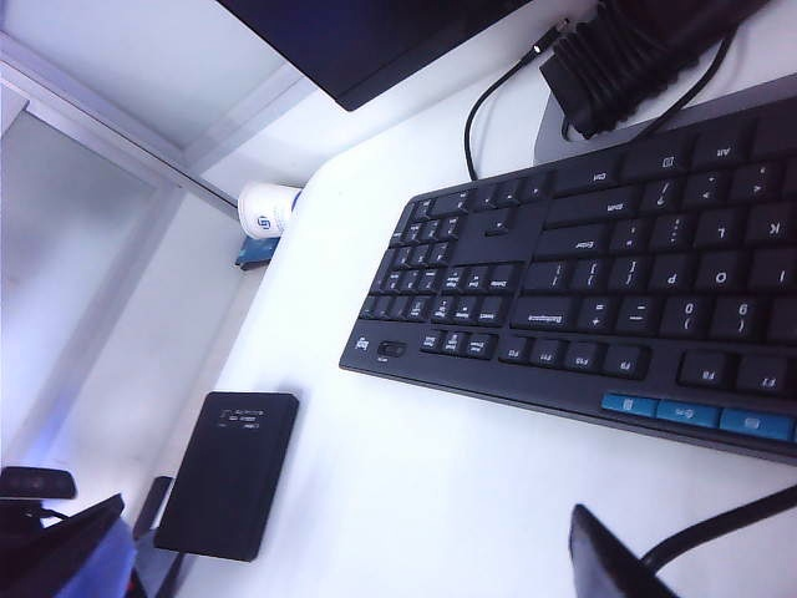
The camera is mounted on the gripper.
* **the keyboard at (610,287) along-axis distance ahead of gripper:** 15.4 cm
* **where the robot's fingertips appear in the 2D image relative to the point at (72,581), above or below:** above
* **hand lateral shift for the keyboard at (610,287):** 9.6 cm to the right
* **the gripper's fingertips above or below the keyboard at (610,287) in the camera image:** below
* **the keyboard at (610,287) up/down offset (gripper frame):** 4.4 cm down
